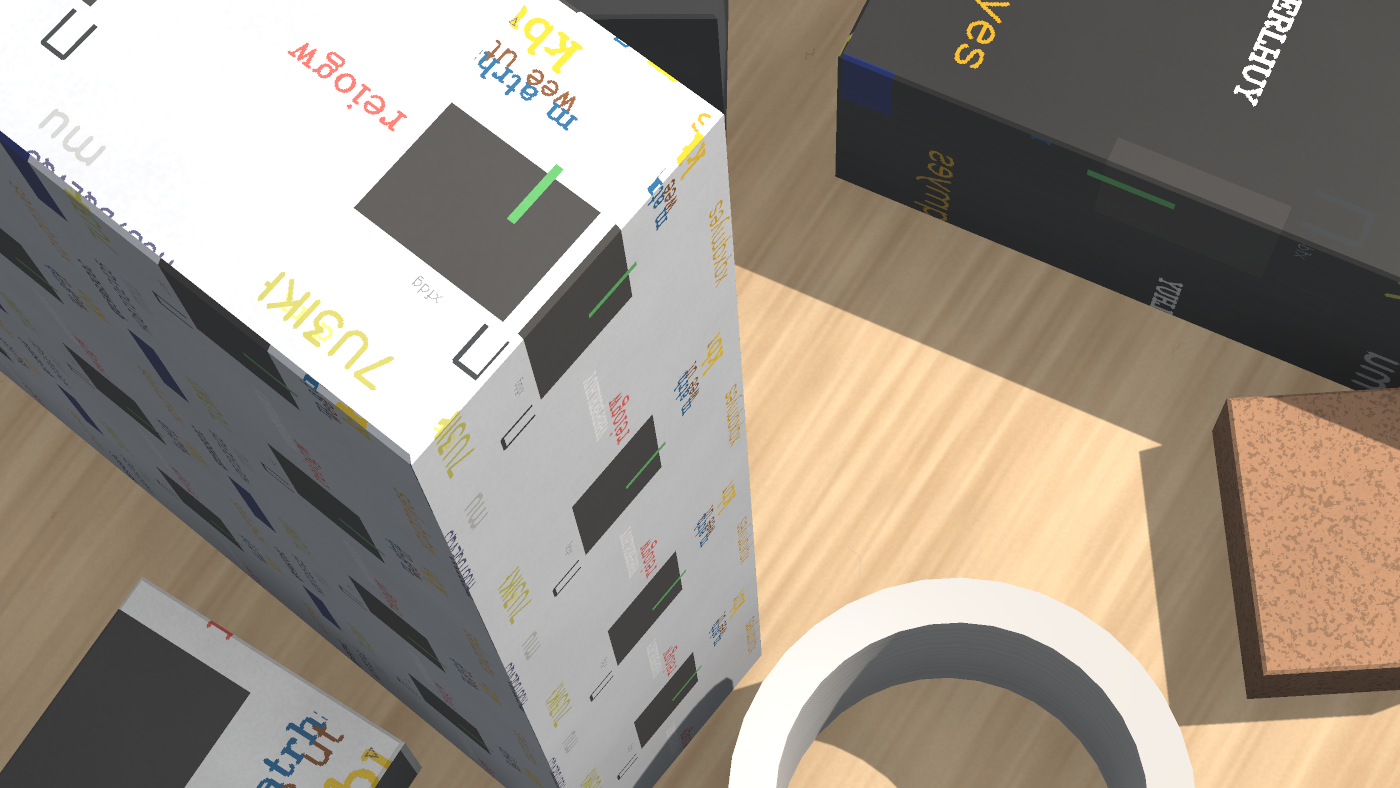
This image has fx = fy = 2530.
I need the actual distance from the surface at <756, 448> to the surface at <1269, 525>, not the on-screen one. 11.9 centimetres.
Between the surface at <1244, 137> and the surface at <710, 230>, how far is it? 23.6 centimetres.
is the surface at <1198, 141> further away than 100 centimetres from cam
(Y/N) N.
For the surface at <1244, 137> and the surface at <364, 504>, how much farther from the camera is the first? 18.8 centimetres.
For the surface at <566, 160> and the surface at <756, 448>, which is farther from the camera? The surface at <756, 448>.
depth from camera for the surface at <1269, 525> 55.8 centimetres.
The surface at <710, 230> — depth? 34.5 centimetres.
Determine the distance from the surface at <364, 504> to the surface at <566, 160>. 6.9 centimetres.
